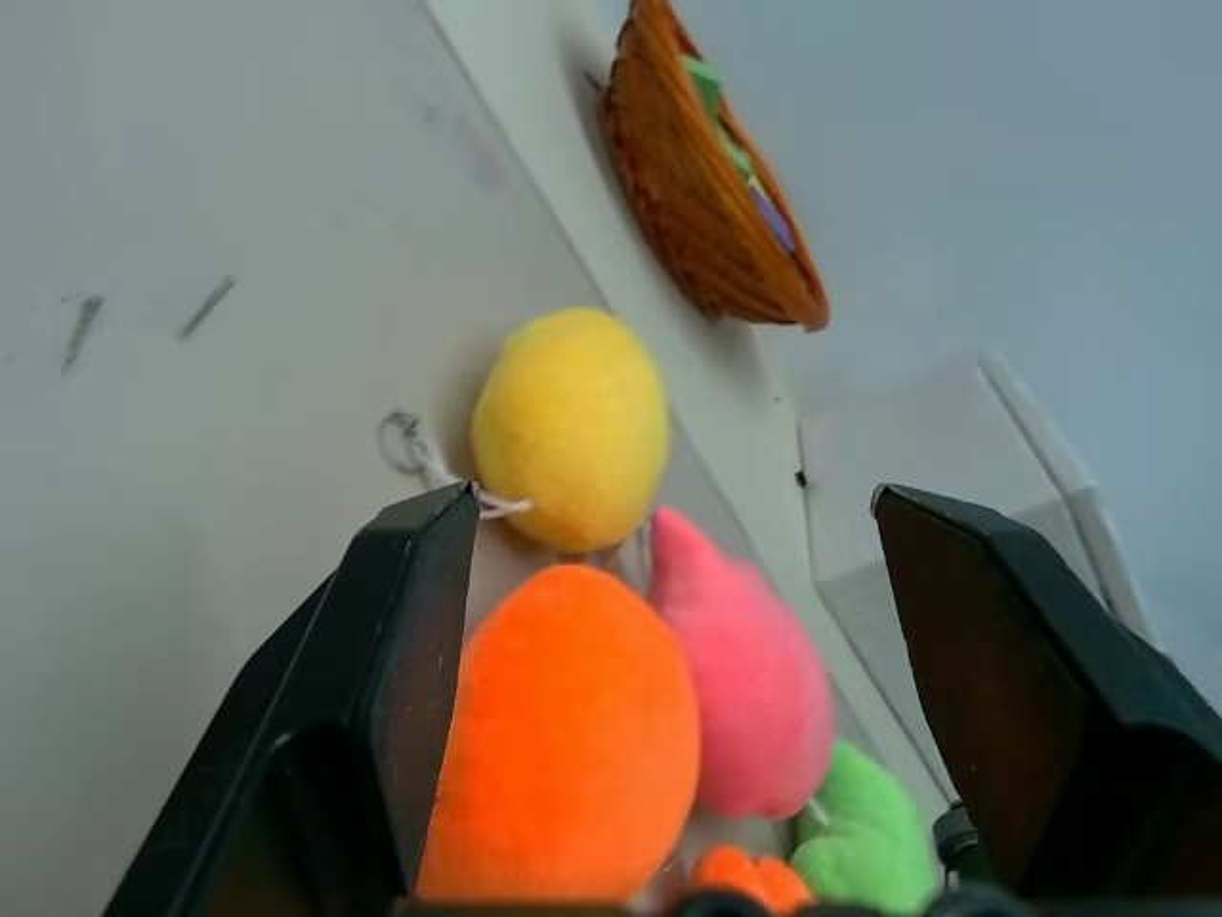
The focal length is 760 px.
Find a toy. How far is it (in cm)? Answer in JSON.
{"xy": [757, 667], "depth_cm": 22.0}
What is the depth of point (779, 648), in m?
0.23
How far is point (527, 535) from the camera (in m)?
0.21
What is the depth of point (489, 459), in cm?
20.3
